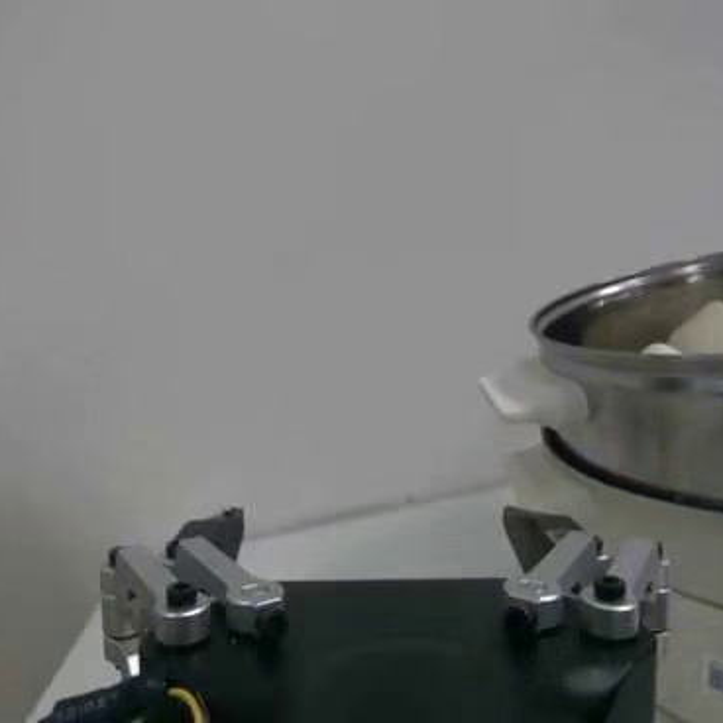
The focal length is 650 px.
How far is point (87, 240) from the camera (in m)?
0.645
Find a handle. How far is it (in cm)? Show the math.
Pixel: (535, 397)
Edges: (484, 392), (584, 392)
Span in pixels = 584 - 484 = 100 px
Physical span ≈ 5.8 cm
Depth = focal length × physical span / span in pixels = 650 × 5.8 / 100 = 37.7 cm
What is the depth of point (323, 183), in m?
0.635
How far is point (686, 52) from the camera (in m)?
0.609
